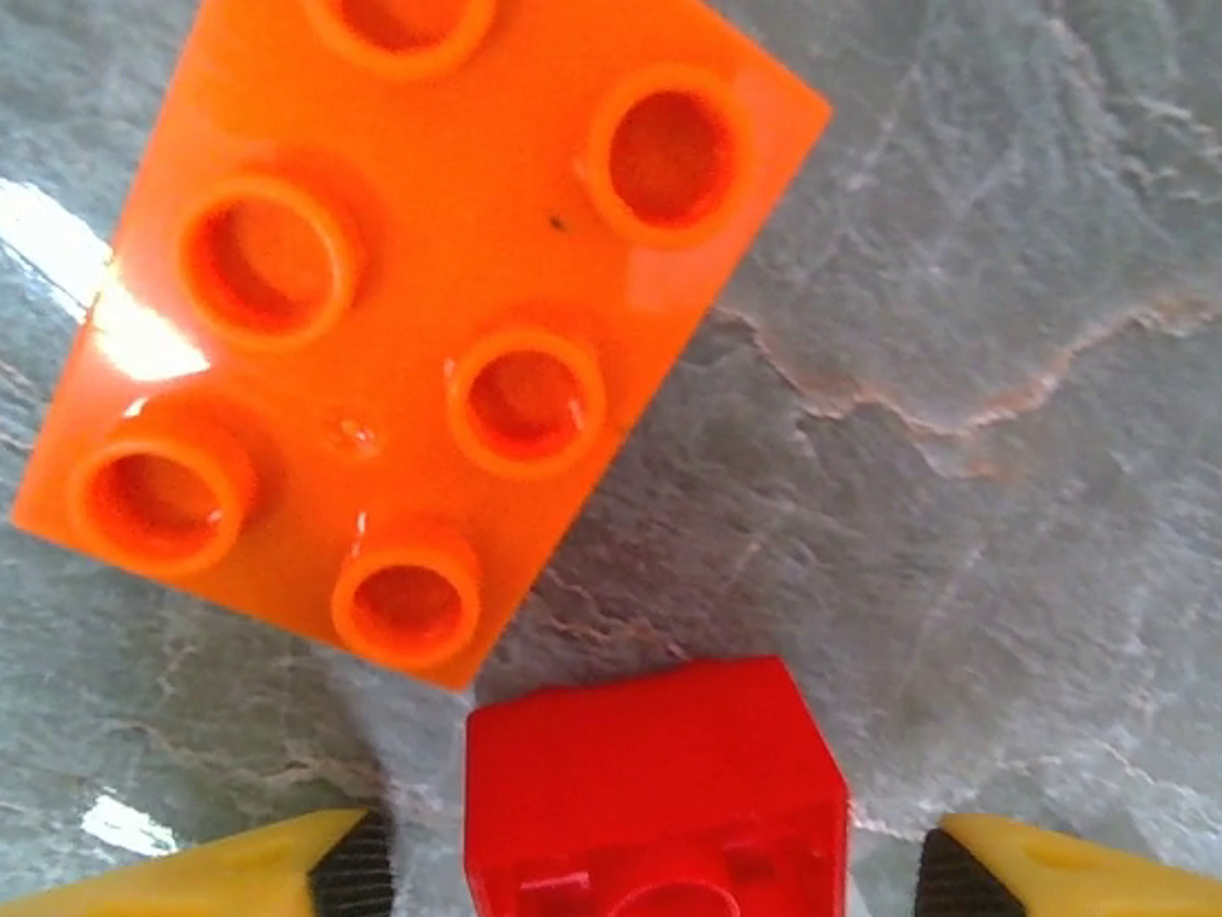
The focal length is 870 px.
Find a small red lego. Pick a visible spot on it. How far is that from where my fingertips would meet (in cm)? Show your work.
Where the fingertips would meet: at (652, 854), depth ≈ 9.4 cm
Small red lego: at (659, 818), depth ≈ 7.2 cm
Ahead = object depth - fingertip depth = 7.2 - 9.4 = -2.2 cm
Right of the fingertips ≈ 0.0 cm
Down from the fingertips ≈ -1.1 cm
Straight-line distance = √(ahead² + right² + down²) = √((-2.2)² + 0.0² + (-1.1)²) = 2.5 cm
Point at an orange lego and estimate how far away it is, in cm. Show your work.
Location: (427, 237)
Opposite edges: (138, 181), (660, 380)
Apparent span = √((660 - 138)² + (380 - 181)²) = 559 px
Physical span ≈ 3.1 cm
Depth = focal length · physical span / apparent span = 870 · 3.1 / 559 = 4.8 cm
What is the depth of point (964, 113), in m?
0.071
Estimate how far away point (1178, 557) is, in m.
0.097
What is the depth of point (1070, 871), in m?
0.075
